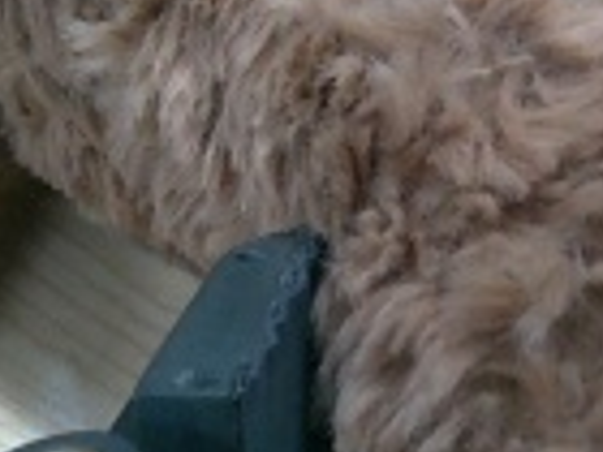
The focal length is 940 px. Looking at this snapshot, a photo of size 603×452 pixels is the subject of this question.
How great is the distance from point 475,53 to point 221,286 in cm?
3.2

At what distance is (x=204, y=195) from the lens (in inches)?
4.35

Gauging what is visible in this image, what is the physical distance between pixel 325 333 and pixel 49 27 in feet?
0.280

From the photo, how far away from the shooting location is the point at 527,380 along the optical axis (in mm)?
75

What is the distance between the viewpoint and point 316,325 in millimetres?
86

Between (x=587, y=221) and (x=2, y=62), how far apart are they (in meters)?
0.118

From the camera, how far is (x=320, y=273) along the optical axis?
89mm

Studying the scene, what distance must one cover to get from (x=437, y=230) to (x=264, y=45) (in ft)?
0.102

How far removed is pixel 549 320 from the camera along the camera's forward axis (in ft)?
0.246

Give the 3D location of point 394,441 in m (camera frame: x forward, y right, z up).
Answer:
(0.077, 0.008, -0.018)

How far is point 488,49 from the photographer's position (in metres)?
0.086

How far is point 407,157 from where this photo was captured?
0.086 meters

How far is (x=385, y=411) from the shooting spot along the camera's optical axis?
78 mm

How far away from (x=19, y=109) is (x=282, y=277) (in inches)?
3.87

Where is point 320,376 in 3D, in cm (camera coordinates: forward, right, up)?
(8.4, 0.2, -1.3)

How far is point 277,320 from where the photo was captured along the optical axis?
0.078 meters

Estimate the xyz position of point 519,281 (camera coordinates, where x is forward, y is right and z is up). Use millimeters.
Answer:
(76, 18, -5)
